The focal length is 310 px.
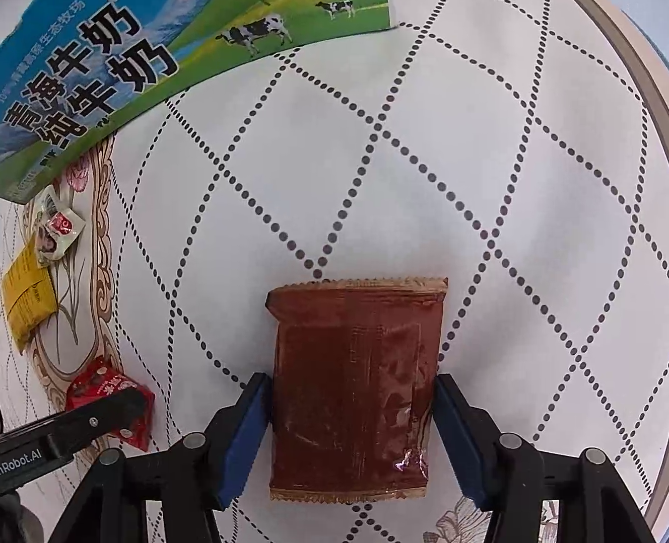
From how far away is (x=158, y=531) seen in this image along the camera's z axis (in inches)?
5.33

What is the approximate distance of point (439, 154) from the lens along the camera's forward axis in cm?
9.5

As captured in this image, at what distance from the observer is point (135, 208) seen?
0.418 feet

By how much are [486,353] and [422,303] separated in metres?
0.029

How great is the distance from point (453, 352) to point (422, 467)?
4.5 centimetres

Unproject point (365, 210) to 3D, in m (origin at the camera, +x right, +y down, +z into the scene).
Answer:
(0.010, -0.021, 0.102)

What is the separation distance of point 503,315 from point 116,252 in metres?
0.179

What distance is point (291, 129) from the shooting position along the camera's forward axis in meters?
0.107

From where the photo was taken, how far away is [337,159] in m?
0.104

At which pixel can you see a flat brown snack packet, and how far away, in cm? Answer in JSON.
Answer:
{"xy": [355, 392], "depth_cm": 10.1}

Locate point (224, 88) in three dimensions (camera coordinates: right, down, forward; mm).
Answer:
(-50, -83, 117)

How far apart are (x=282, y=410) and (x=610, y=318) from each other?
0.125m

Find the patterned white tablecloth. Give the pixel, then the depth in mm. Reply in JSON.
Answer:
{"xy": [504, 208], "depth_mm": 91}

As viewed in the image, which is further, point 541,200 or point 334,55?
point 334,55

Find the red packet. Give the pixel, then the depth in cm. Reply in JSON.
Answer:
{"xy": [99, 381], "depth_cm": 13.0}

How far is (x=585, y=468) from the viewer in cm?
4.6

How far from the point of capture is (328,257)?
10.5 cm

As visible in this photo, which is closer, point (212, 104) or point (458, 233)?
point (458, 233)

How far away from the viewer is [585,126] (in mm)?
80
